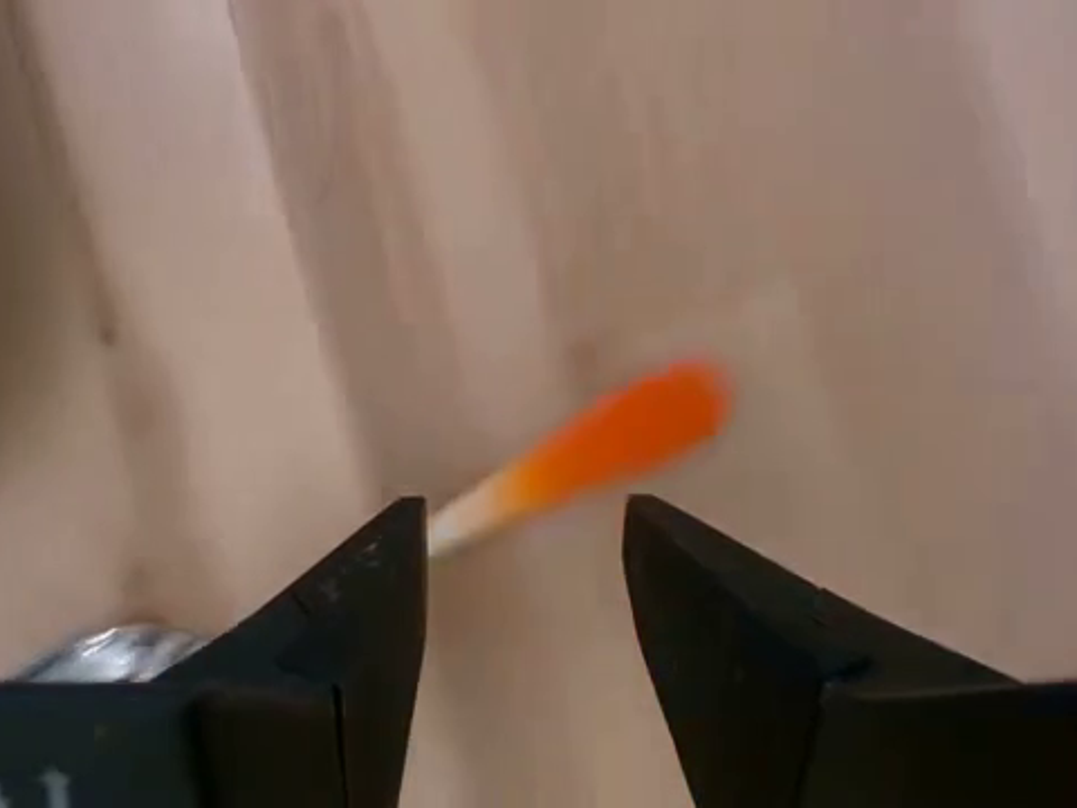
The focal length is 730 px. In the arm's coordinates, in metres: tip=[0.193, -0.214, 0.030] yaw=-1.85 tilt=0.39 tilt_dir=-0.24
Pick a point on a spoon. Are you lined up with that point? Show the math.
Spoon: at (564, 465)
Going straight down, the gripper lands at: (511, 510)
Error right in the picture ~ 0.011 m
Error up in the picture ~ 0.009 m
Picture right, in the arm's axes = (cos(yaw), sin(yaw)) = (cos(-1.85), sin(-1.85)) = (-0.276, -0.961)
Picture up, in the arm's axes = (-sin(yaw), cos(yaw)) = (0.961, -0.276)
Move = error right * picture right + error up * picture up = 0.011 * (-0.276, -0.961) + 0.009 * (0.961, -0.276) = (0.006, -0.013) m
Target = tip + move = (0.193, -0.214) + (0.006, -0.013) = (0.199, -0.227) m
Length of the move = sqrt(0.006**2 + (-0.013)**2) = 0.014 m
Lined up (within 0.02 m)? 0.014 < 0.02, so yes
